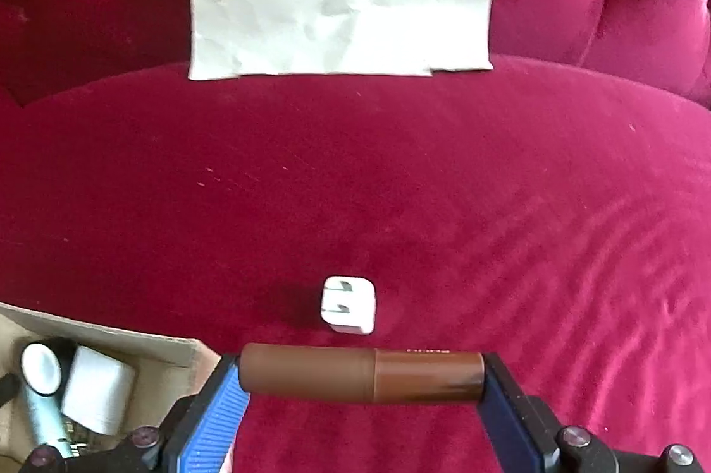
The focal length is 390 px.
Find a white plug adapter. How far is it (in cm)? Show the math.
Location: (347, 305)
Endpoints: (346, 333), (351, 276)
Span in the image = √((351 − 346)² + (333 − 276)²) = 57 px
True span ≈ 3.3 cm
Depth = focal length × true span / span in the image = 390 × 3.3 / 57 = 22.6 cm
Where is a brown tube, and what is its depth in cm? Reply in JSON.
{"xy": [363, 376], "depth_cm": 10.2}
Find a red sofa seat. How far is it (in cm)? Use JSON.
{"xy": [496, 210], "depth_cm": 26.8}
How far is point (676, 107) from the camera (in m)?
0.331
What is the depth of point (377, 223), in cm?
26.7
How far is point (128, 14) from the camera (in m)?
0.323
